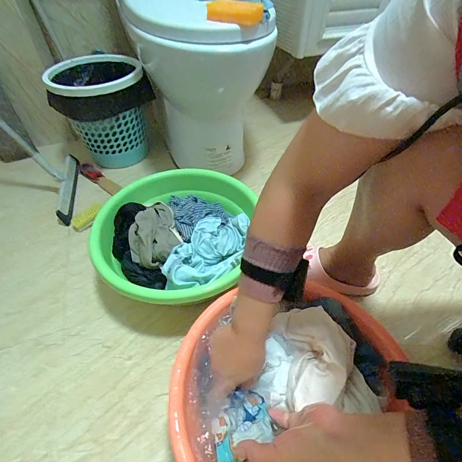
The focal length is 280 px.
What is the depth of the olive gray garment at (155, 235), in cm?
62.3
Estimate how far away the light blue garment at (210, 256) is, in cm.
59.0
